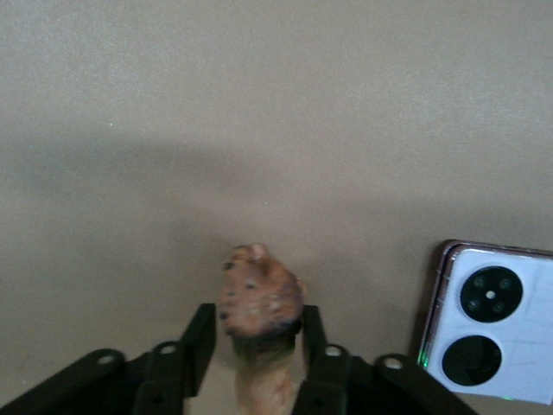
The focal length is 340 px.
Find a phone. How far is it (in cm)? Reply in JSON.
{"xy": [486, 345], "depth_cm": 17.5}
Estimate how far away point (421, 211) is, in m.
0.180
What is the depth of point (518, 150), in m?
0.172
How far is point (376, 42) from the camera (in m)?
0.165
